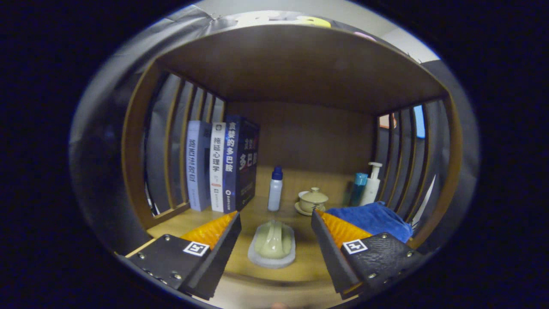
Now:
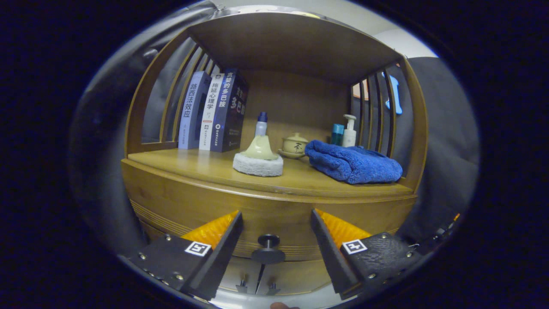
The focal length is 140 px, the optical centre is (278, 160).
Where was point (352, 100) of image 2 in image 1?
[379, 133]
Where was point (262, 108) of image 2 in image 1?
[276, 153]
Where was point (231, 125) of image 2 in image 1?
[243, 186]
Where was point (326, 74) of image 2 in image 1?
[349, 106]
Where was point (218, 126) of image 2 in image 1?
[228, 192]
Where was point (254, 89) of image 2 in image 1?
[265, 129]
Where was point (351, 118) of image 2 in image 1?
[377, 166]
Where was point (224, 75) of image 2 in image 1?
[226, 126]
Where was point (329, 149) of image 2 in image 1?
hidden
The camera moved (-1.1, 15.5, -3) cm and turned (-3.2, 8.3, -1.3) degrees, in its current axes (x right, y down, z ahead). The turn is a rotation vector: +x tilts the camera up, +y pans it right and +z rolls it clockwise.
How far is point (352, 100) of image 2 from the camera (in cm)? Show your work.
In image 1: (379, 133)
Lens distortion: too large to triangulate
Depth ≈ 42.9 cm
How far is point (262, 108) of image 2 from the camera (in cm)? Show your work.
In image 1: (276, 153)
Lens distortion: too large to triangulate
Depth ≈ 45.8 cm
